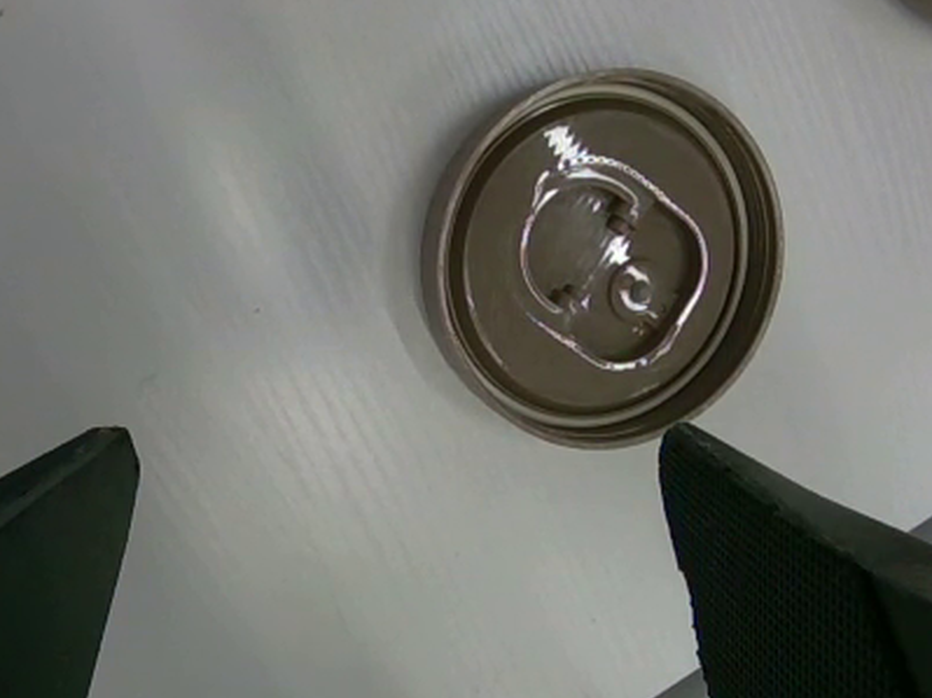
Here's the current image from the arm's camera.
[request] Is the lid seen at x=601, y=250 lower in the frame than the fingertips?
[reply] No.
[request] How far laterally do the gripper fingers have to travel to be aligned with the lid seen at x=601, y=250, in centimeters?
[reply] Right: 6.7 cm.
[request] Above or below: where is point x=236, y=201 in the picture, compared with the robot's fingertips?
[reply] Above.
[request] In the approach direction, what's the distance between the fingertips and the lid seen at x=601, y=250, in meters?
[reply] About 0.126 m.
